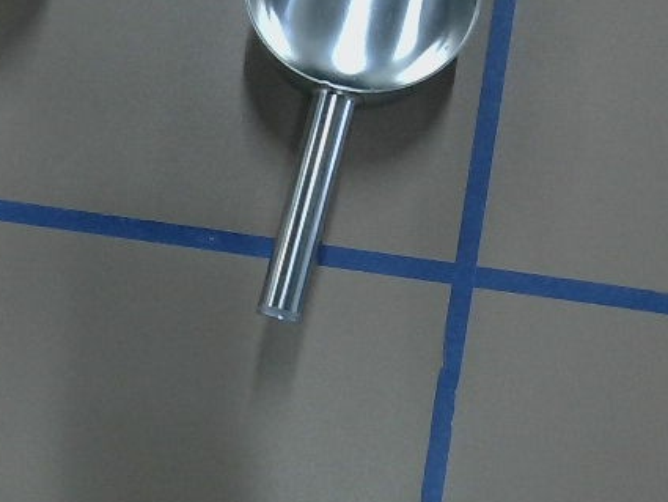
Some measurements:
Is the spot at pixel (638, 136) more distant from the camera than 50 centimetres? Answer: Nope.
Is the spot at pixel (192, 219) more distant from the camera than 20 centimetres? Answer: Yep.
Is the spot at pixel (455, 22) more distant from the camera than 72 centimetres? Answer: Nope.
Is the spot at pixel (172, 348) more distant from the camera than 20 centimetres? Answer: Yep.
Is the spot at pixel (484, 139) more distant from the camera than 20 centimetres? Answer: Yep.
Is the spot at pixel (574, 442) more distant from the camera than 68 centimetres? Answer: Nope.
Can you tell how far the spot at pixel (627, 82) is from the camera? No need to be exact. Say it as you would aloud. Answer: Thirty-four centimetres.
